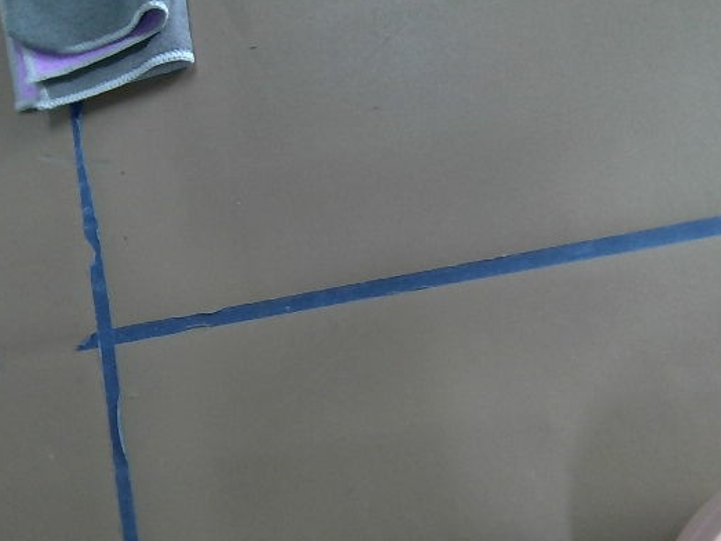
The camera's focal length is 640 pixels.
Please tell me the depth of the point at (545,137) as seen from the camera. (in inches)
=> 14.1
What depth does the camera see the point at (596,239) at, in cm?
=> 35.1
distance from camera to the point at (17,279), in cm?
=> 39.2
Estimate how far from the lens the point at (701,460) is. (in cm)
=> 33.6
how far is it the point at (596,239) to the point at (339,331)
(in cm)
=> 15.0
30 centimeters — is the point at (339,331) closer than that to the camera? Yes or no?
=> no
